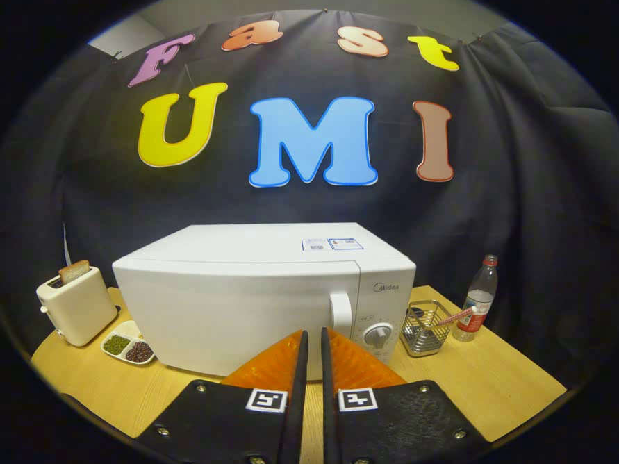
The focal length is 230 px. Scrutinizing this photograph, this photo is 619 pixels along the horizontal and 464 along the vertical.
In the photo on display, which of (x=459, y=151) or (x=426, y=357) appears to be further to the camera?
(x=459, y=151)

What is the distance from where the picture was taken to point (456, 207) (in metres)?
0.584

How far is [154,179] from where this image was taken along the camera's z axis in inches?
21.38

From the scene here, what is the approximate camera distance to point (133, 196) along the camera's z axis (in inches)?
21.20

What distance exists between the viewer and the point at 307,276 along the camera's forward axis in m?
0.228

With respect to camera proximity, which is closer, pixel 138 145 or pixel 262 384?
pixel 262 384

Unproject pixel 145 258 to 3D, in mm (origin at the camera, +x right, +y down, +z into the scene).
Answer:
(-217, 37, 241)

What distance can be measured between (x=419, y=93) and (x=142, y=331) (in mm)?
955

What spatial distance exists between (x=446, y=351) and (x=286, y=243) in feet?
1.275

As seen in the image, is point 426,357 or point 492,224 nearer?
point 426,357

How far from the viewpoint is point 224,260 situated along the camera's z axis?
0.827 ft

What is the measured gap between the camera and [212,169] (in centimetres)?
56.5

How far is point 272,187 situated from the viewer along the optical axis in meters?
0.587

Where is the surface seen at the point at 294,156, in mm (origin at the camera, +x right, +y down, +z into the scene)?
(-41, -229, 571)

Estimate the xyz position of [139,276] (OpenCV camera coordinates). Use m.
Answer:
(-0.214, 0.060, 0.221)

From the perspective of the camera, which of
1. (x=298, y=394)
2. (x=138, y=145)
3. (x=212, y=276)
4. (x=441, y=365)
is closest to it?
(x=298, y=394)

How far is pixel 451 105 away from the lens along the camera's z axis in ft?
1.744

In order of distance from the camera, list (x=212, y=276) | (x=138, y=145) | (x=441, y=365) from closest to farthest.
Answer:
(x=212, y=276) → (x=441, y=365) → (x=138, y=145)

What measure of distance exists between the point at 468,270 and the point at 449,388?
1.652ft

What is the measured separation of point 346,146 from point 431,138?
27.3 cm

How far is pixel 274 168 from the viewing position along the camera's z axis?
1.892 feet

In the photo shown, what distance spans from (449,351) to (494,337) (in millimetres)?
134

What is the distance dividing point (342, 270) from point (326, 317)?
0.068m
